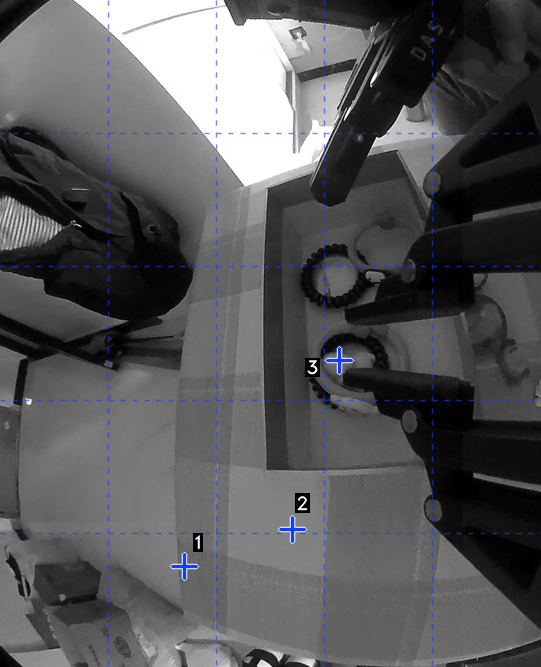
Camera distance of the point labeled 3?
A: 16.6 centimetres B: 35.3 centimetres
A
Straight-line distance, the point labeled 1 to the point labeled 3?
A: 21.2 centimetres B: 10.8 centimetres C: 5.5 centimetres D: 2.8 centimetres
A
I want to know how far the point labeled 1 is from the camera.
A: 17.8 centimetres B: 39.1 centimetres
A
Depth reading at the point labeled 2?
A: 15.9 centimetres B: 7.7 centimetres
A
